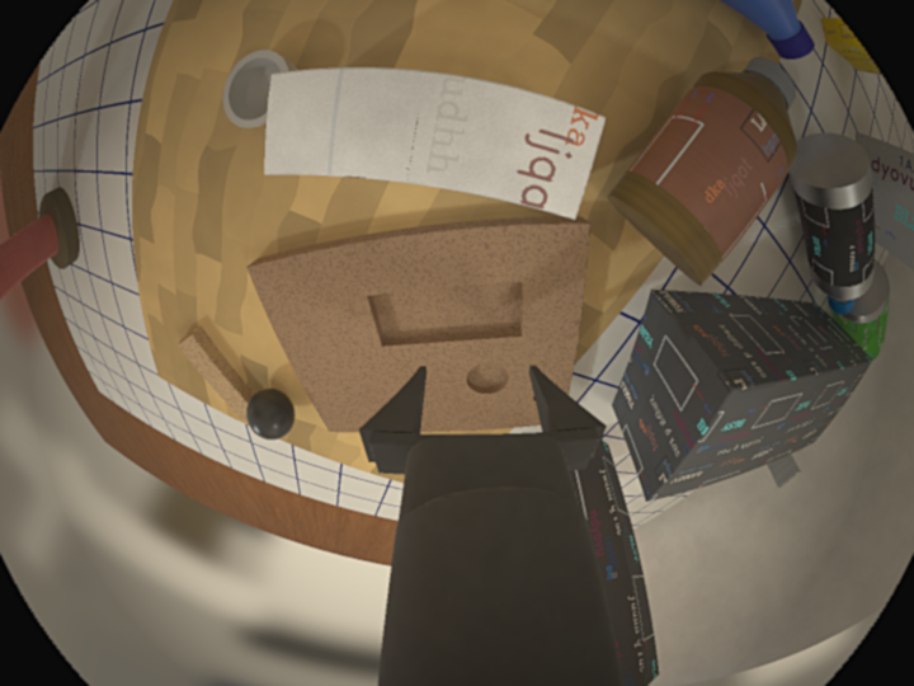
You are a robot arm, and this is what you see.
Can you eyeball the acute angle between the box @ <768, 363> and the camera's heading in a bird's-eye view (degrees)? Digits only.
85
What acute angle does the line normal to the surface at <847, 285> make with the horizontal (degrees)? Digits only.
44
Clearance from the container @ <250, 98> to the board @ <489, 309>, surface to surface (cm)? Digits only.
7.3
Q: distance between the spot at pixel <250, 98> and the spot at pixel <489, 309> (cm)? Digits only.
18.0
